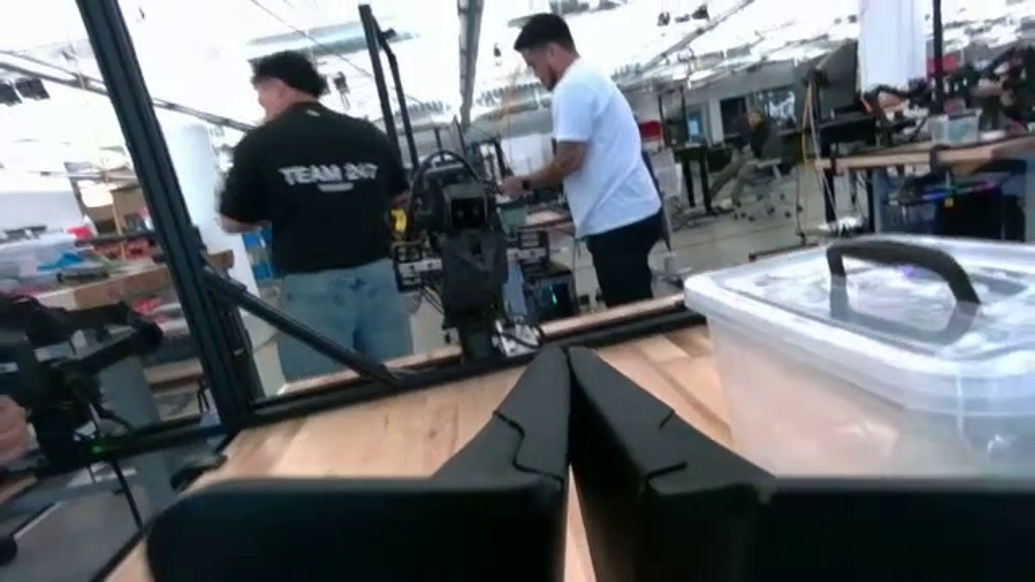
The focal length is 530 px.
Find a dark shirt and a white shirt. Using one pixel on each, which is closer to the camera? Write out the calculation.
Dark shirt: pixel (317, 175), depth ≈ 144.7 cm
White shirt: pixel (608, 188), depth ≈ 202.5 cm
Compare the depths: 144.7 < 202.5
Answer: dark shirt
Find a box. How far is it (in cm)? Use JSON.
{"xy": [875, 358], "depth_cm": 24.1}
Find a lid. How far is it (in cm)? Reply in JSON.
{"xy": [896, 306], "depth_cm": 29.7}
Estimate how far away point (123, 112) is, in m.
0.653
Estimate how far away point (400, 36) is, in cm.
458.4
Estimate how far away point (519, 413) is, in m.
0.074
